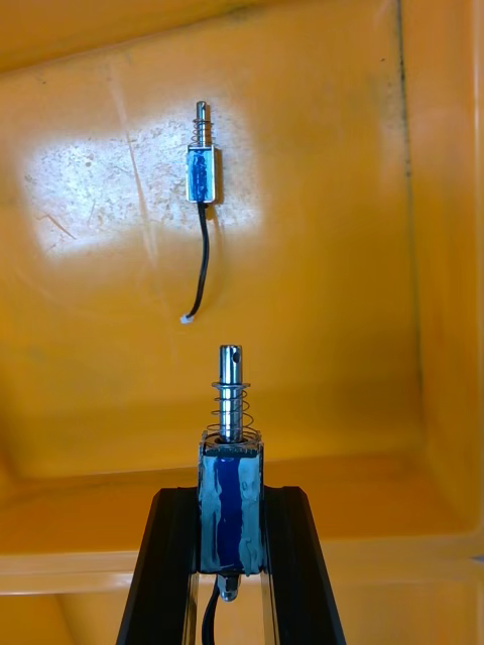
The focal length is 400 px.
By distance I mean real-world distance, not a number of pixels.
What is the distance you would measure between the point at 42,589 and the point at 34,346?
0.15 metres

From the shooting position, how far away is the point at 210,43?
0.690ft

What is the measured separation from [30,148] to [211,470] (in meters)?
0.23

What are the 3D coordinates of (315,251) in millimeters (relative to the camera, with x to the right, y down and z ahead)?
(49, -36, 233)

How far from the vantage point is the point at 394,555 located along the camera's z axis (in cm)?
20.4

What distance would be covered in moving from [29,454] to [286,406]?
0.20 metres

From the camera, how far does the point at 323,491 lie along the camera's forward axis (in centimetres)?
24.1

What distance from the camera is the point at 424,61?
7.24 inches

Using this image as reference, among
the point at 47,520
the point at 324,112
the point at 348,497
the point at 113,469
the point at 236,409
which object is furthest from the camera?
the point at 113,469

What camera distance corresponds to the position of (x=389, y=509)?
0.22 m

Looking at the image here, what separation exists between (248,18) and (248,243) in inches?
4.61

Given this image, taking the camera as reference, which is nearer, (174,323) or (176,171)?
(176,171)

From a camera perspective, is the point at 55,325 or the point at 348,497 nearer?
the point at 348,497

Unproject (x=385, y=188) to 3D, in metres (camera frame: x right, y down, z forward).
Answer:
(0.085, -0.069, 0.219)

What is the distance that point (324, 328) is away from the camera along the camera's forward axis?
244mm

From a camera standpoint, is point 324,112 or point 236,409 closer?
point 236,409

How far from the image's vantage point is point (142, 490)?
274 millimetres

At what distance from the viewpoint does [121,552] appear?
0.23 meters

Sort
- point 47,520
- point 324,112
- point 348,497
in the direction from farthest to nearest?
point 47,520 > point 348,497 > point 324,112

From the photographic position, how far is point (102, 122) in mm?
227

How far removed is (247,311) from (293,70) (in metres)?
0.14

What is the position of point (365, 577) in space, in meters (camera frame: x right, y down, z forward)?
(0.071, 0.142, 0.210)

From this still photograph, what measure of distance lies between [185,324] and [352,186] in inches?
5.07
